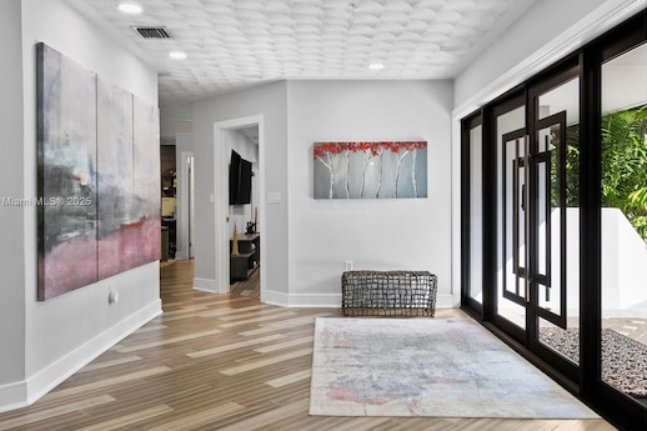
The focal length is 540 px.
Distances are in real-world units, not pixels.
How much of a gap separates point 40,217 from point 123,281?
154 centimetres

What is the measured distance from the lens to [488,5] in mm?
3802

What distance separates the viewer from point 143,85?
5.32 m

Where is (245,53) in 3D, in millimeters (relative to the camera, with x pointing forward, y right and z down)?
(5041, -729, -1519)

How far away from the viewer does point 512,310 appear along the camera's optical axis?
184 inches

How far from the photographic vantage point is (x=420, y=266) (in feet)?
20.2

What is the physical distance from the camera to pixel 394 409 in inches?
122

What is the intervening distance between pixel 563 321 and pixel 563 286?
236 mm

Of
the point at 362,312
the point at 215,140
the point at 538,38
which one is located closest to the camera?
the point at 538,38

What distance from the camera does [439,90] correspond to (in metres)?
6.13

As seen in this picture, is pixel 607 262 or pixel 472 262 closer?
pixel 607 262

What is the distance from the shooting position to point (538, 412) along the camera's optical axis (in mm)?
3041

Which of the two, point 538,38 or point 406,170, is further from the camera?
point 406,170

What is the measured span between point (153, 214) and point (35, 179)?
2.04m

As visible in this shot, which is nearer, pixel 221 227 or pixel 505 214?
pixel 505 214

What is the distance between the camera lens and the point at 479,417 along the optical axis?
2.99 metres

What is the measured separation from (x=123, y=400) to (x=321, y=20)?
3.00 metres

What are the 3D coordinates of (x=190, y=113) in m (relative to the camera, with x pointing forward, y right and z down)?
(8.39, -2.06, -1.59)

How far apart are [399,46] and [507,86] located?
3.49ft

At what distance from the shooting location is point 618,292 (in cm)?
312

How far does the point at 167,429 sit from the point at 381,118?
14.0ft

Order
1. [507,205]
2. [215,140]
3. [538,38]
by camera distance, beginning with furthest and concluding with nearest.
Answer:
[215,140], [507,205], [538,38]

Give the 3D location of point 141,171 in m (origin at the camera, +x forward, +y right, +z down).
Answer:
(5.15, -1.72, -0.42)
